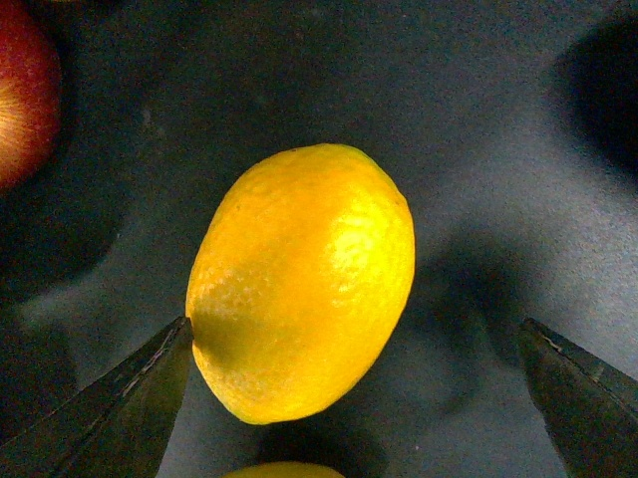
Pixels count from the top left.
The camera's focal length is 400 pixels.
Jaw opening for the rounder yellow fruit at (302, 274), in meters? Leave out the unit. 0.06
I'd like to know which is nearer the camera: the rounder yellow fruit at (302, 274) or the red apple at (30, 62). rounder yellow fruit
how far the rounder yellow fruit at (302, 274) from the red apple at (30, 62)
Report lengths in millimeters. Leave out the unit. 120
